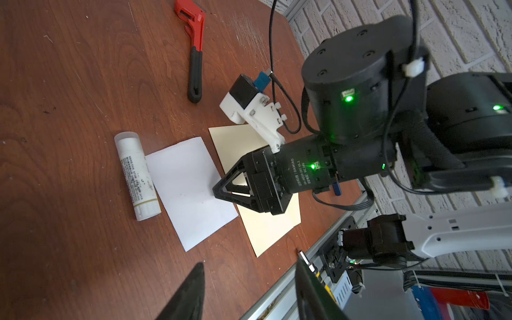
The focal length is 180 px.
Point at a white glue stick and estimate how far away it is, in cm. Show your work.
Position in the image: (143, 194)
Edge pixels: (125, 131), (149, 217)
Apparent span = sqrt((149 - 125)**2 + (217 - 131)**2) = 89 px
Real span ~ 9.8 cm
Distance = focal length * real span / apparent span = 180 * 9.8 / 89 = 19.8 cm
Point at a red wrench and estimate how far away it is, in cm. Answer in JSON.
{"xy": [189, 12], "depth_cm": 35.1}
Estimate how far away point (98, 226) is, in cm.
19.0
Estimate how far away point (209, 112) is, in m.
0.328
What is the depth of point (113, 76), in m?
0.247
